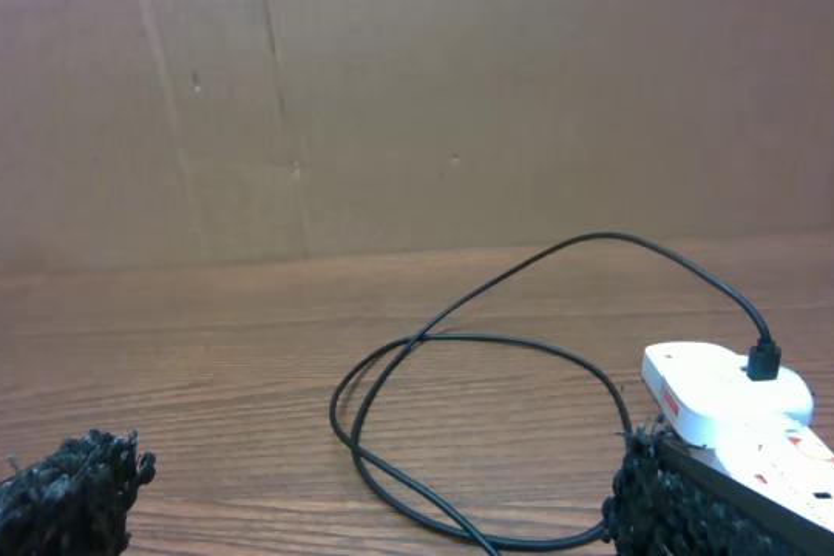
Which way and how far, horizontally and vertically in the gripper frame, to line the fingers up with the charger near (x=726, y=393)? right 7.5 in and down 4.1 in
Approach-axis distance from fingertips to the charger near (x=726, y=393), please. 6.1 in
